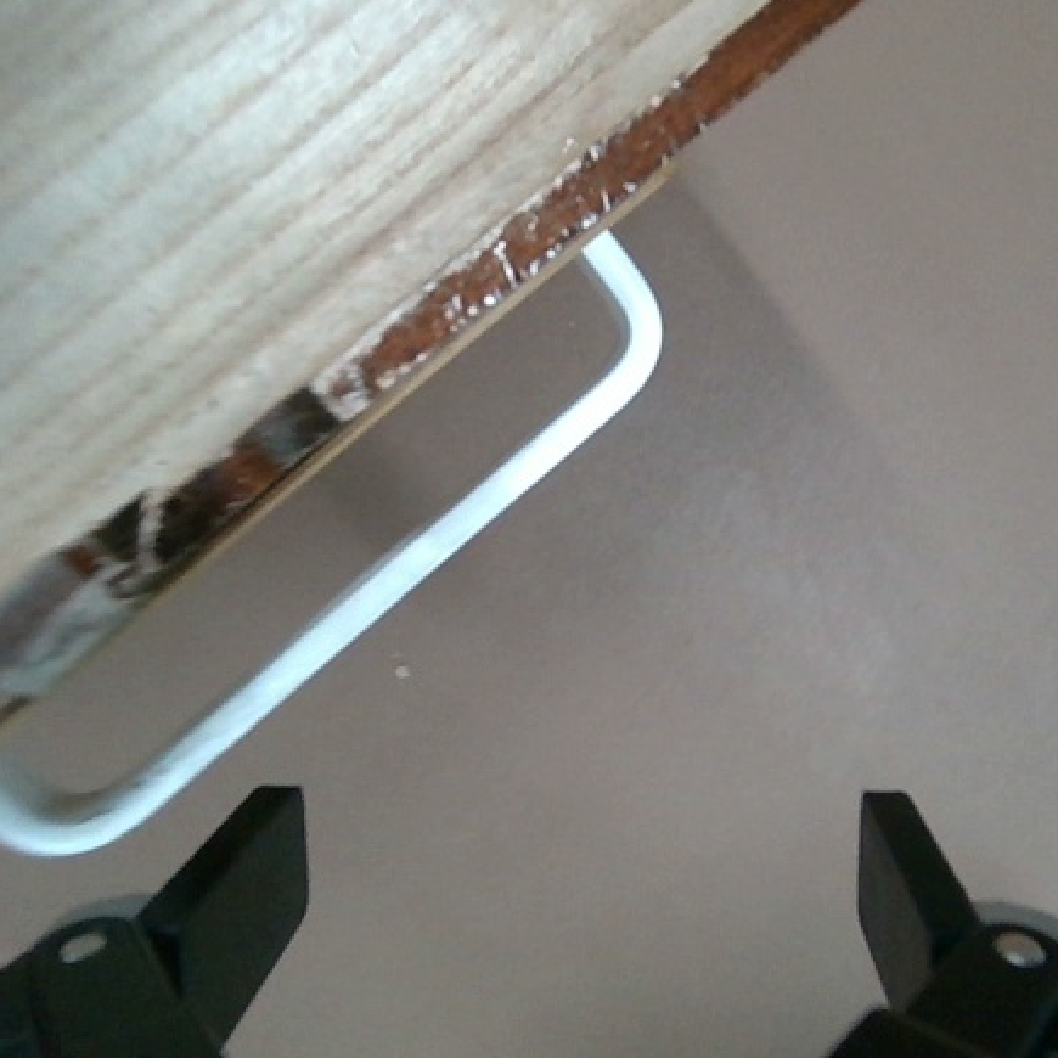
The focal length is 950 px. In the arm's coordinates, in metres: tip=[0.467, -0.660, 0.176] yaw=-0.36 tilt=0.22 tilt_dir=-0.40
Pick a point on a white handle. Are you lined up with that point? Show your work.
White handle: pixel (20, 813)
Spot straight below the gripper: (506, 610)
Offset right in the image ≈ -0.096 m
Offset up in the image ≈ 0.007 m (as if seen from straight overhead; perspective puts the point's pixel below the landing spot)
Image right, in the arm's axes = (cos(yaw), sin(yaw)) = (cos(-0.36), sin(-0.36)) = (0.936, -0.352)
Image up, in the arm's axes = (-sin(yaw), cos(yaw)) = (0.352, 0.936)
Move = offset right × image right + offset up × image up = -0.096 × (0.936, -0.352) + 0.007 × (0.352, 0.936) = (-0.087, 0.040) m
Target = tip + move = (0.467, -0.660) + (-0.087, 0.040) = (0.380, -0.620) m
Length of the move = √((-0.087)² + 0.040²) = 0.096 m
Lined up (within 0.02 m)? 0.096 ≥ 0.02, so no
